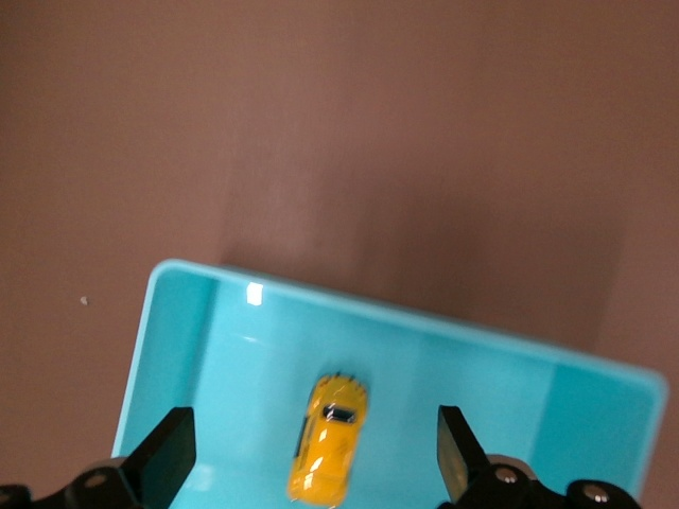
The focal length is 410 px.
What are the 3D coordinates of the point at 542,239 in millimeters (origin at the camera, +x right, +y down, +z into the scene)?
(168, -17, 344)

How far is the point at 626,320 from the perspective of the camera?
13.82 inches

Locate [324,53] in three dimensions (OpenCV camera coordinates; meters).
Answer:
(-0.015, -0.165, 0.329)

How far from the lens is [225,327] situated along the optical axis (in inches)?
13.34

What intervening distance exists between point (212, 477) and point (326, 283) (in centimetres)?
19.2

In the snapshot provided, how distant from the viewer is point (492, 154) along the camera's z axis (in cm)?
33.9

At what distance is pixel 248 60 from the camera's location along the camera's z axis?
12.87 inches

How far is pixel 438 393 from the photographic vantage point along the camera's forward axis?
1.149ft

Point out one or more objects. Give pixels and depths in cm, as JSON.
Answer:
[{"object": "bin", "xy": [138, 361], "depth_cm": 23.8}, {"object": "car", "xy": [330, 451], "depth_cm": 30.5}]

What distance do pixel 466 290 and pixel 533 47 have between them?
20.7 centimetres

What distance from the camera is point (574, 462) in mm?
309

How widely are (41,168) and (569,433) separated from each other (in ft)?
1.537

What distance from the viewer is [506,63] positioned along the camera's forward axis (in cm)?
33.5

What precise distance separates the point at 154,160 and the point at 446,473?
30.7cm

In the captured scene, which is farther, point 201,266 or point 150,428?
point 150,428

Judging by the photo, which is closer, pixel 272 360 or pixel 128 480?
pixel 128 480

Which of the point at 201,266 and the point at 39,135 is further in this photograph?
the point at 39,135

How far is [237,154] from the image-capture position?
331mm
